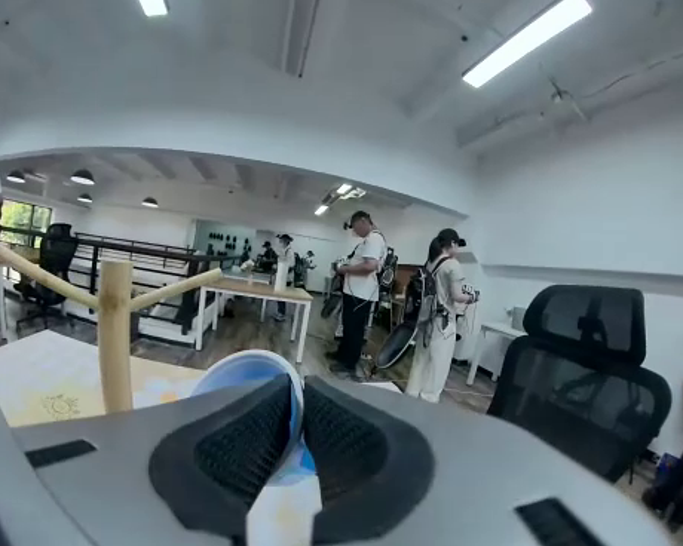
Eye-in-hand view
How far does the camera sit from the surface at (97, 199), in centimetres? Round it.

Around 297 cm

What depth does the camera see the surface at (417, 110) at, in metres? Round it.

Around 2.74 m

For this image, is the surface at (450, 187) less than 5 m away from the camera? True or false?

True

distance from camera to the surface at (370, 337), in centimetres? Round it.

Around 395 cm

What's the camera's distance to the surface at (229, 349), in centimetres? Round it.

Around 233 cm

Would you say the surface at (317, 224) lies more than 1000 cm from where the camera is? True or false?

False

